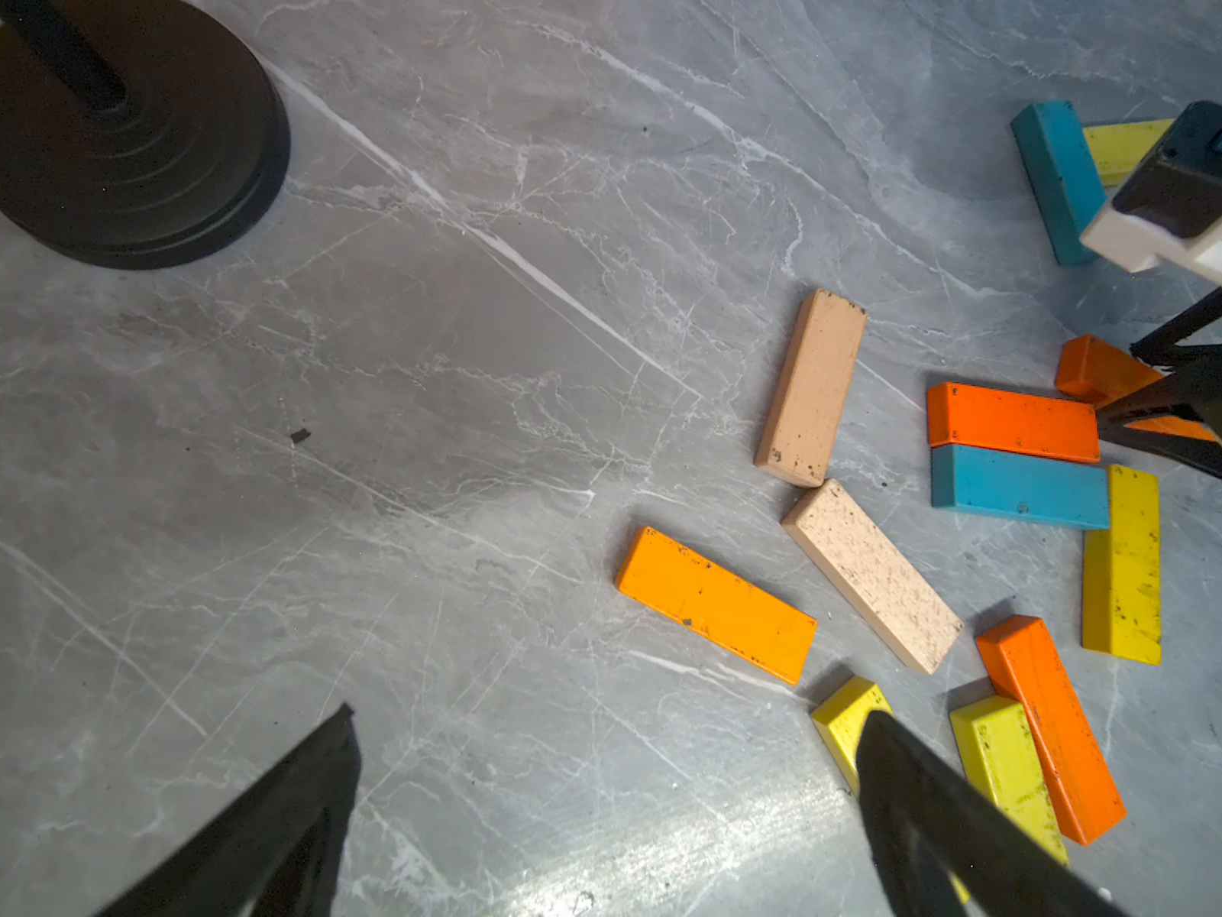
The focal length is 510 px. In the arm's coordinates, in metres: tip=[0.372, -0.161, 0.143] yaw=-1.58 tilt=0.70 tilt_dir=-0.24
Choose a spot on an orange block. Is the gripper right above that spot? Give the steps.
Orange block: at (1018, 651)
Spot straight below the gripper: (558, 645)
Offset right in the image ≈ 0.211 m
Offset up in the image ≈ -0.008 m
Image right, in the arm's axes = (cos(yaw), sin(yaw)) = (cos(-1.58), sin(-1.58)) = (-0.009, -1.000)
Image up, in the arm's axes = (-sin(yaw), cos(yaw)) = (1.000, -0.009)
Move = offset right × image right + offset up × image up = 0.211 × (-0.009, -1.000) + (-0.008) × (1.000, -0.009) = (-0.010, -0.211) m
Goal = tip + move = (0.372, -0.161) + (-0.010, -0.211) = (0.362, -0.372) m
Length of the move = √((-0.010)² + (-0.211)²) = 0.211 m
Lined up (within 0.02 m)? 0.211 ≥ 0.02, so no
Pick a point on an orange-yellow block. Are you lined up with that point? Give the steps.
Orange-yellow block: at (692, 590)
Spot straight below the gripper: (558, 645)
Offset right in the image ≈ 0.054 m
Offset up in the image ≈ 0.020 m
Image right, in the arm's axes = (cos(yaw), sin(yaw)) = (cos(-1.58), sin(-1.58)) = (-0.009, -1.000)
Image up, in the arm's axes = (-sin(yaw), cos(yaw)) = (1.000, -0.009)
Move = offset right × image right + offset up × image up = 0.054 × (-0.009, -1.000) + 0.020 × (1.000, -0.009) = (0.020, -0.054) m
Goal = tip + move = (0.372, -0.161) + (0.020, -0.054) = (0.392, -0.215) m
Length of the move = √(0.020² + (-0.054)²) = 0.058 m
Lined up (within 0.02 m)? 0.058 ≥ 0.02, so no
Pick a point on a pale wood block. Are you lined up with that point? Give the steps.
Pale wood block: at (875, 578)
Spot straight below the gripper: (558, 645)
Offset right in the image ≈ 0.141 m
Offset up in the image ≈ 0.024 m
Image right, in the arm's axes = (cos(yaw), sin(yaw)) = (cos(-1.58), sin(-1.58)) = (-0.009, -1.000)
Image up, in the arm's axes = (-sin(yaw), cos(yaw)) = (1.000, -0.009)
Move = offset right × image right + offset up × image up = 0.141 × (-0.009, -1.000) + 0.024 × (1.000, -0.009) = (0.023, -0.141) m
Goal = tip + move = (0.372, -0.161) + (0.023, -0.141) = (0.395, -0.302) m
Length of the move = √(0.023² + (-0.141)²) = 0.143 m
Lined up (within 0.02 m)? 0.143 ≥ 0.02, so no
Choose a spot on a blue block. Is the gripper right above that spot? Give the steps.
Blue block: at (987, 482)
Spot straight below the gripper: (558, 645)
Offset right in the image ≈ 0.204 m
Offset up in the image ≈ 0.066 m
Image right, in the arm's axes = (cos(yaw), sin(yaw)) = (cos(-1.58), sin(-1.58)) = (-0.009, -1.000)
Image up, in the arm's axes = (-sin(yaw), cos(yaw)) = (1.000, -0.009)
Move = offset right × image right + offset up × image up = 0.204 × (-0.009, -1.000) + 0.066 × (1.000, -0.009) = (0.064, -0.205) m
Goal = tip + move = (0.372, -0.161) + (0.064, -0.205) = (0.436, -0.366) m
Length of the move = √(0.064² + (-0.205)²) = 0.215 m
Lined up (within 0.02 m)? 0.215 ≥ 0.02, so no
